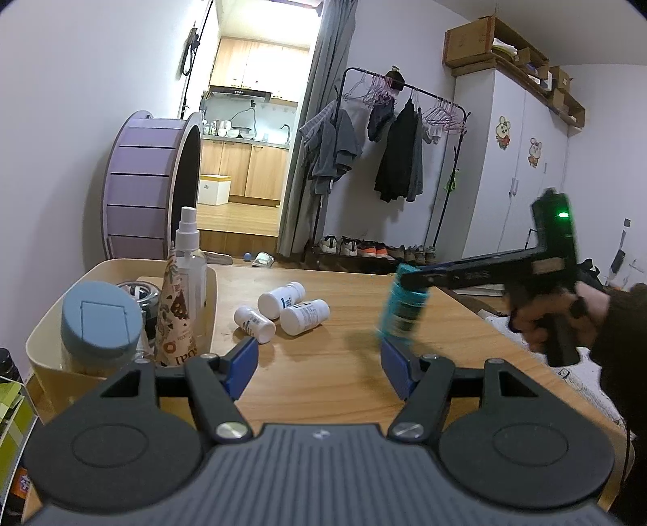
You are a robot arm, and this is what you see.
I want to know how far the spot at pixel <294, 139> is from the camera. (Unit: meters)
2.003 m.
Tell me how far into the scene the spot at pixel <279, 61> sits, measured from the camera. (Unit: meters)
3.140 m.
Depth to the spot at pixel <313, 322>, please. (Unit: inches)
13.8 in.
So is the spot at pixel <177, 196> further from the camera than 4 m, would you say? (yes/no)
No.
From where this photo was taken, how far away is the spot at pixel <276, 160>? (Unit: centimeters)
340.2 cm.
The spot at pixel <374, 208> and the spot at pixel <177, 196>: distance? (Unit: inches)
56.4 in.
